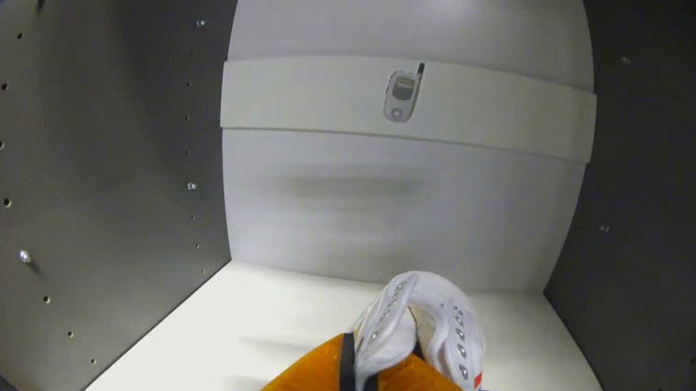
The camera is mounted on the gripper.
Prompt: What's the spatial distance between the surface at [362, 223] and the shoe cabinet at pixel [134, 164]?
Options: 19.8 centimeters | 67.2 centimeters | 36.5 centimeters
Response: 19.8 centimeters

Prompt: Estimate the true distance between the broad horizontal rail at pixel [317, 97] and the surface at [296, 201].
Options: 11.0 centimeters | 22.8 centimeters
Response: 11.0 centimeters

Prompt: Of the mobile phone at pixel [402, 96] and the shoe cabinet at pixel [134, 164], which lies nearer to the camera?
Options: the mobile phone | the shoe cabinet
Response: the shoe cabinet

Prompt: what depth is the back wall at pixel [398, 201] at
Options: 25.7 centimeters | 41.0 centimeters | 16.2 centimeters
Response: 25.7 centimeters

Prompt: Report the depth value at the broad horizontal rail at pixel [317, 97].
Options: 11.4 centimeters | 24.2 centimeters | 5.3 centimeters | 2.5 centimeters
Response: 24.2 centimeters

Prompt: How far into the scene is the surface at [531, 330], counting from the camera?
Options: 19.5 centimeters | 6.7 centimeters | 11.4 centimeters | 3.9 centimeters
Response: 19.5 centimeters

